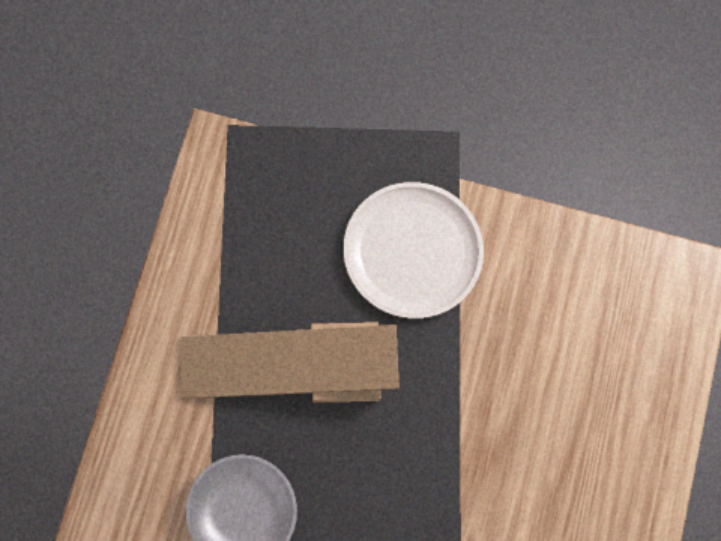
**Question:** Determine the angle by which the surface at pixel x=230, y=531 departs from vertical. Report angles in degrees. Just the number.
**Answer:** 88

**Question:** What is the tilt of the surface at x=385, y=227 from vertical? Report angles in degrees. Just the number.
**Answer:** 90

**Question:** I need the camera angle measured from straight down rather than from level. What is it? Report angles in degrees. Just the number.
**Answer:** 14

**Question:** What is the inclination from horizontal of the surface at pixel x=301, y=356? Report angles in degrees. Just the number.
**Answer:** 12

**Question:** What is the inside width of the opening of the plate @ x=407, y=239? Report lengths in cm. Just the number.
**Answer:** 12.2

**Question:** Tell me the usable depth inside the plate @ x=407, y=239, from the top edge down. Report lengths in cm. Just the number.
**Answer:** 0.8

